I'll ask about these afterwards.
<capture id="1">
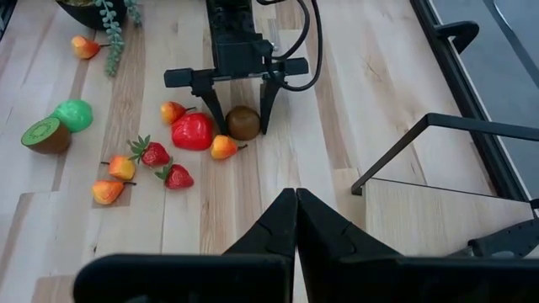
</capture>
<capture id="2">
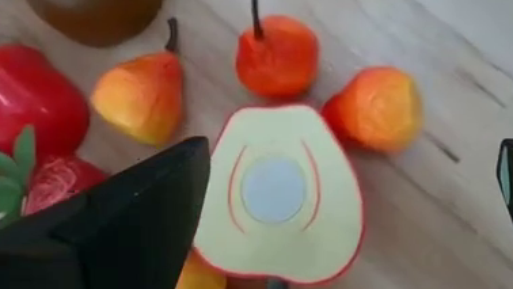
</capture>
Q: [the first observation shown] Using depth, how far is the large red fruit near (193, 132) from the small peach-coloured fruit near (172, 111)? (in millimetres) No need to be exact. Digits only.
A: 44
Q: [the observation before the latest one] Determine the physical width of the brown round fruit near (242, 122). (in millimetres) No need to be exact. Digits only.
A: 45
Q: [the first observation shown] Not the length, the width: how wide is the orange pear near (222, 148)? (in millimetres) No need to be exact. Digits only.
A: 29
